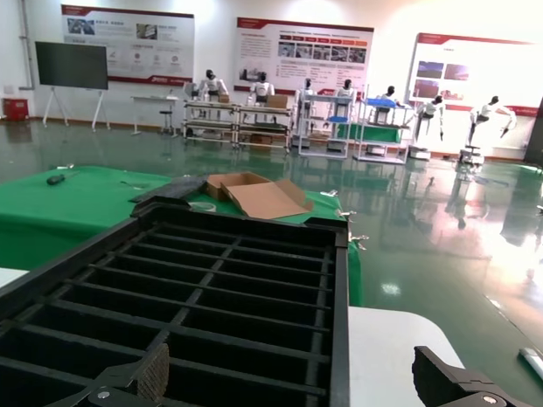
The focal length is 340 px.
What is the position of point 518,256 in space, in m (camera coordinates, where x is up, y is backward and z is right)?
(-0.489, -3.135, 2.280)

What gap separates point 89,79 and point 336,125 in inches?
202.63

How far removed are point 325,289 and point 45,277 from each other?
0.31 m

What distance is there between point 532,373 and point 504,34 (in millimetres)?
6795

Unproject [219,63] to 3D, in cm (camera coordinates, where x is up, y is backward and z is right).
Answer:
(291.9, -713.2, -107.3)

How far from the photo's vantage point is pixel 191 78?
7.26 m

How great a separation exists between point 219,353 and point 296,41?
737.7 cm

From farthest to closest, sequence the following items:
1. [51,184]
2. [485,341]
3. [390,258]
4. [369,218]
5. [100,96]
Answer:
[100,96]
[369,218]
[390,258]
[485,341]
[51,184]

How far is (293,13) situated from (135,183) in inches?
260.46

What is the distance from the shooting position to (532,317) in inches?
88.48

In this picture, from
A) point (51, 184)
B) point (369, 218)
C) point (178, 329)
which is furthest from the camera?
point (369, 218)

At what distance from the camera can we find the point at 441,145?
22.269ft

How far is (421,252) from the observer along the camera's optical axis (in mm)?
3017

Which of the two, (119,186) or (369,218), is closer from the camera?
(119,186)

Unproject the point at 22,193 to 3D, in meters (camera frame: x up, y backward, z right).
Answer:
(0.033, -1.106, -0.815)

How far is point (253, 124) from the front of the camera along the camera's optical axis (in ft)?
21.44

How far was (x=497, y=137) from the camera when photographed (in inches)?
261.41

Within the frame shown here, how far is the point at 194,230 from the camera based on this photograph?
1.825 ft

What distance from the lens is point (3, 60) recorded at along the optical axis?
6945mm

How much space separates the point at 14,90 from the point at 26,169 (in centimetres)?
445.8

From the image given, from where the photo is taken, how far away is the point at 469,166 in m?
6.75

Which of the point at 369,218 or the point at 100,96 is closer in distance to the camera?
the point at 369,218

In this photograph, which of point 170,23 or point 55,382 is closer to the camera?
point 55,382
